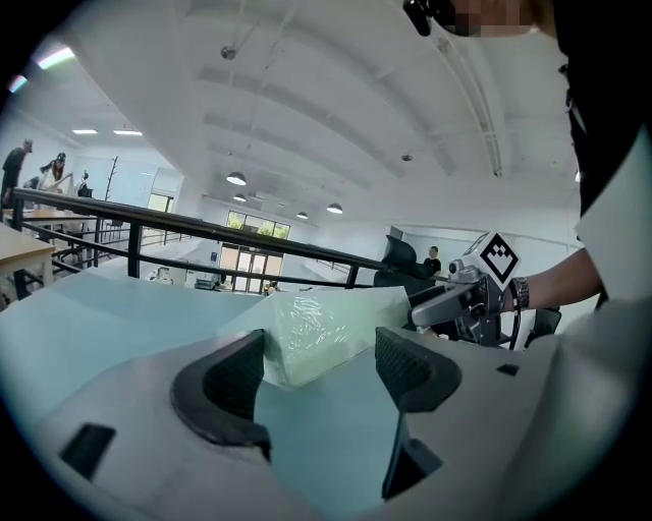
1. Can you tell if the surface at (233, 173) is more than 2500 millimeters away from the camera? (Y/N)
Y
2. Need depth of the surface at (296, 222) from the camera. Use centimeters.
727.3 centimeters
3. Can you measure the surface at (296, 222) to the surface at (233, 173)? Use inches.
164.3 inches
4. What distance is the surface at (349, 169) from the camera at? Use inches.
179.2 inches
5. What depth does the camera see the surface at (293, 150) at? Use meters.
3.903 meters
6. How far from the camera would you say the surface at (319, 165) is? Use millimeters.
4434 millimeters
